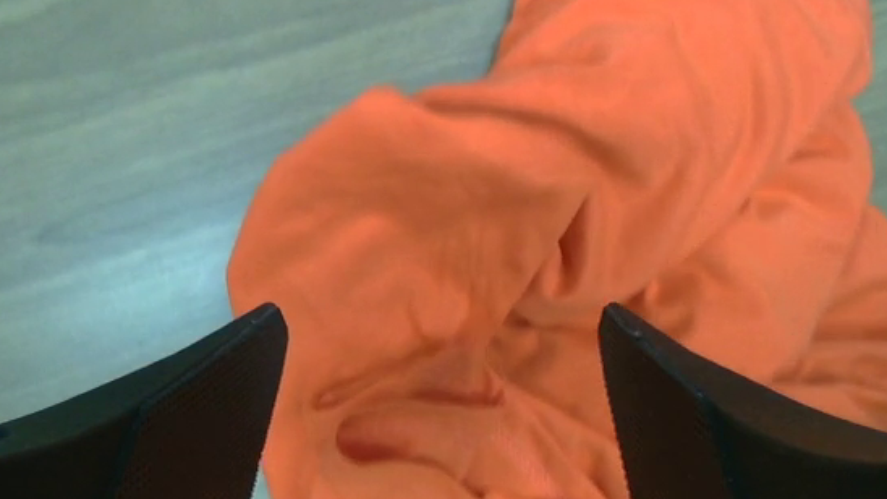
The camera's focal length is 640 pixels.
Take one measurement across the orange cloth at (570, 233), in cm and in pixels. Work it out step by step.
Actual size ≈ 25.2 cm
Edges: (234, 308), (870, 167)
Apparent size = √((870 − 234)² + (308 − 167)²) = 651 px
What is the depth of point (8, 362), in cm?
23.3
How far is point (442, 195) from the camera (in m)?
0.199
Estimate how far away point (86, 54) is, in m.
0.235
